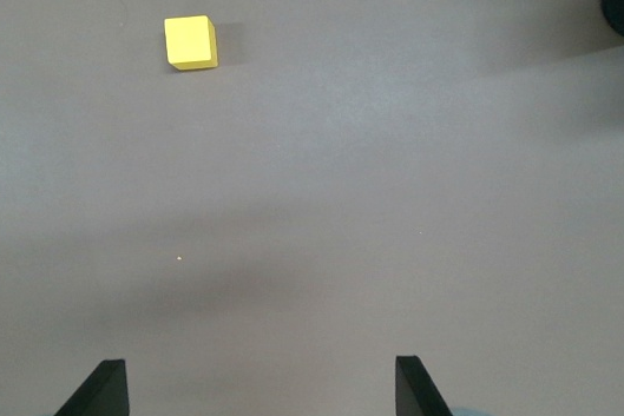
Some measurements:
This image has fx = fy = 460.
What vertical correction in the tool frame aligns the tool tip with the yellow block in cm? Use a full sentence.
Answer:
Aligning the fingers with the yellow block, as seen in the wrist camera, takes a vertical move of 20.2 cm up.
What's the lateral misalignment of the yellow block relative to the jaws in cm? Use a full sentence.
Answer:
The left/right gap between the gripper fingers and the yellow block measures 9.9 cm left.
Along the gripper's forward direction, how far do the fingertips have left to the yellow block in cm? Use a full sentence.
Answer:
In the pointing direction, the distance still to close between the jaws and the yellow block is 37.2 cm.
